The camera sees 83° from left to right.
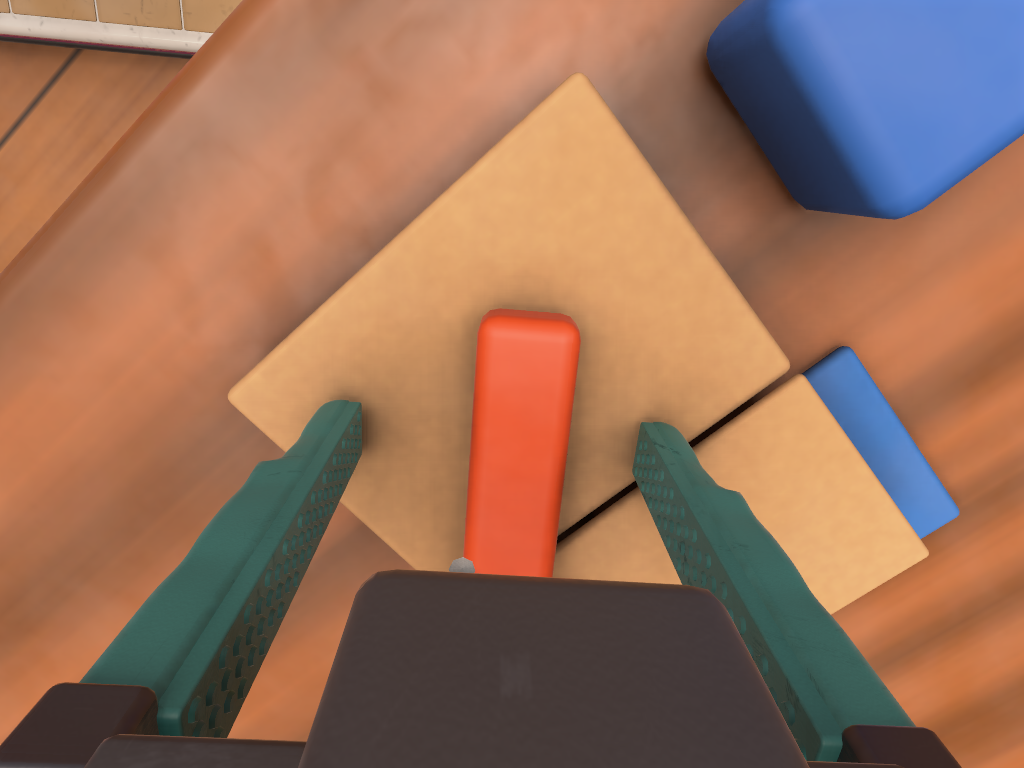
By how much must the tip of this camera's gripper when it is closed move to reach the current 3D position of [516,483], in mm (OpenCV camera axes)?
(4, 10, -17)

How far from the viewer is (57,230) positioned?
0.572ft

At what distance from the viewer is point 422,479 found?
0.568ft

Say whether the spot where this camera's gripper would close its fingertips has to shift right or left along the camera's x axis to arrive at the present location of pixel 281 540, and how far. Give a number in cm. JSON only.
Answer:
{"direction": "left", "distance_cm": 3.8}

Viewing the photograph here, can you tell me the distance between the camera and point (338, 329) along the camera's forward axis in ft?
0.52

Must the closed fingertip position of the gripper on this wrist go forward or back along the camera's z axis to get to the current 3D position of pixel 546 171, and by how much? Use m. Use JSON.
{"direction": "back", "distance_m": 0.024}

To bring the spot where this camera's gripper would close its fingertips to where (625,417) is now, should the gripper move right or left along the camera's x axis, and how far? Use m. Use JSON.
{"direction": "right", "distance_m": 0.036}

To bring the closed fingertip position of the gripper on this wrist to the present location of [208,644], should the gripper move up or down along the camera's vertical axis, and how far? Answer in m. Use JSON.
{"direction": "down", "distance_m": 0.020}

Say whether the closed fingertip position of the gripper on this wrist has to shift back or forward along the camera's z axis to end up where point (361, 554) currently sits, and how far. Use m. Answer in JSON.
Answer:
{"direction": "forward", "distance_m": 0.047}

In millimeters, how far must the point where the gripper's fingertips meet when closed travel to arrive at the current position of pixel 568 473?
24

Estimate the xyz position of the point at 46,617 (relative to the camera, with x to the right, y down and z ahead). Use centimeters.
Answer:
(-18.0, 9.0, 22.2)

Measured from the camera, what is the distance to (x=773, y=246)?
0.588 ft

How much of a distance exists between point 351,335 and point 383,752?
0.13 m

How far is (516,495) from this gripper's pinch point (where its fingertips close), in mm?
21

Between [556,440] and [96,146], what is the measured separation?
100.9 cm

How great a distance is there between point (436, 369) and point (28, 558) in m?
0.18

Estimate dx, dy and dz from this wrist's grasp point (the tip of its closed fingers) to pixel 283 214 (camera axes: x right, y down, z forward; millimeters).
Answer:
(-65, -66, 5)

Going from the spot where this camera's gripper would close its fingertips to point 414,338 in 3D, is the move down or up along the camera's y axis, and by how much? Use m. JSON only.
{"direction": "up", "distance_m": 0.028}

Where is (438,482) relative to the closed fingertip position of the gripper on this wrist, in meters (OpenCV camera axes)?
(-0.019, 0.014, 0.006)

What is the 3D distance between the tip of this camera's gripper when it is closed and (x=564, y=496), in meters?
0.03
